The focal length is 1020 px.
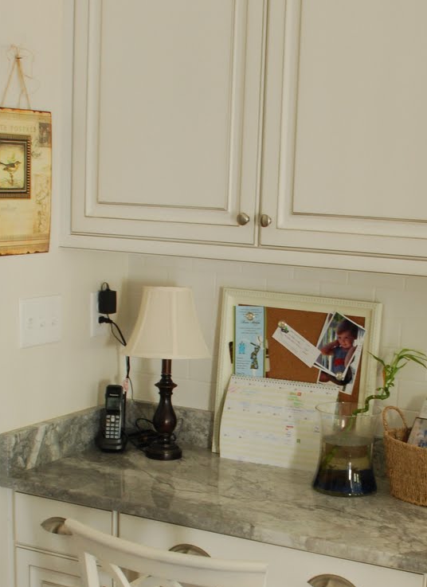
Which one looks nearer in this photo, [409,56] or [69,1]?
[409,56]

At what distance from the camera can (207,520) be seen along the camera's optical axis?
2381 millimetres

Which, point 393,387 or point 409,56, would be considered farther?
point 393,387

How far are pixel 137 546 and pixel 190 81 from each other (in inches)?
46.5

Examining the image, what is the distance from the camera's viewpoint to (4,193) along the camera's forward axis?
101 inches

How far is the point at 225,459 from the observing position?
2.85m

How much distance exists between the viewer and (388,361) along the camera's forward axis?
2.71m

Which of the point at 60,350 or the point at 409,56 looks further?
the point at 60,350

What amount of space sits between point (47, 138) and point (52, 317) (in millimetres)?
472

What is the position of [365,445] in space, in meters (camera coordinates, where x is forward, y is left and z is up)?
(2.53, -0.38, -0.38)

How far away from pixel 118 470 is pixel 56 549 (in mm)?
264

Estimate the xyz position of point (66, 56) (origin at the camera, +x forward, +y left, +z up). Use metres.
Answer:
(2.76, 0.38, 0.62)

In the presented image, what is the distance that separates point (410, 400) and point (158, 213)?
83 cm

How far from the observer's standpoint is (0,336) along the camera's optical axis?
2.62m

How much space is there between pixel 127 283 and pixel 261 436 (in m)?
0.64

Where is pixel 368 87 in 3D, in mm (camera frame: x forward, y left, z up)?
(2353, -357, 473)

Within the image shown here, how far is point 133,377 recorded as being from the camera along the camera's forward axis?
311cm

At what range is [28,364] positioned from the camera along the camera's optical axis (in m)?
2.72

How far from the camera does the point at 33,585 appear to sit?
2.69 metres

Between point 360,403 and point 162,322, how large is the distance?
571 mm

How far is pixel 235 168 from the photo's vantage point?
99.8 inches
